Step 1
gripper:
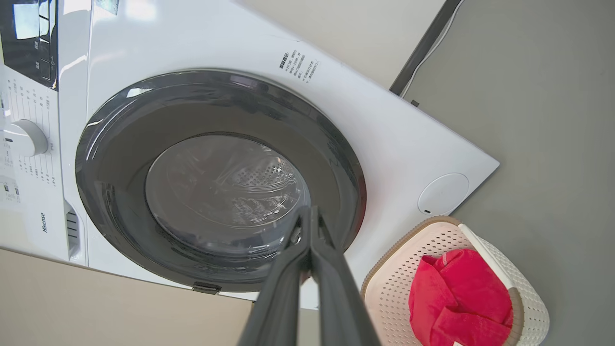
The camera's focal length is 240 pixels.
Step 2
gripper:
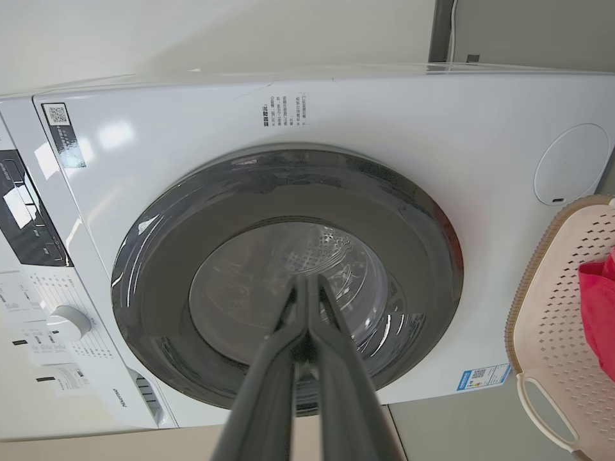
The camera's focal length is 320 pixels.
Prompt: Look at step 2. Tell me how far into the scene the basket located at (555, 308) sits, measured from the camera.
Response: About 37.0 centimeters from the camera.

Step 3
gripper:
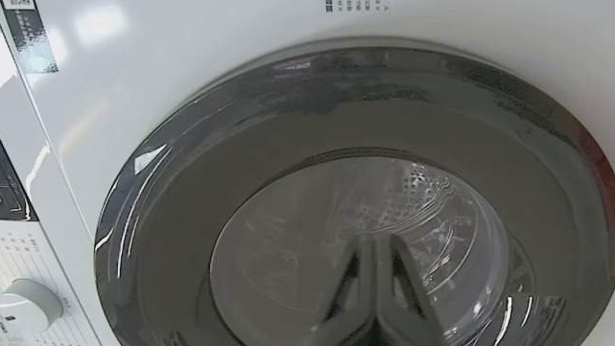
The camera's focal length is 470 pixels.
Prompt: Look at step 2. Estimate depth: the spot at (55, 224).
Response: 33.2 centimeters or so.

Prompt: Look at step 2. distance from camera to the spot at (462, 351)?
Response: It's about 53.2 centimeters away.

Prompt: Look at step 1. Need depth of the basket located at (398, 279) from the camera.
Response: Looks like 43.4 centimeters.

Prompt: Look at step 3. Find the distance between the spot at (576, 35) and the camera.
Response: I'd estimate 30.0 centimeters.

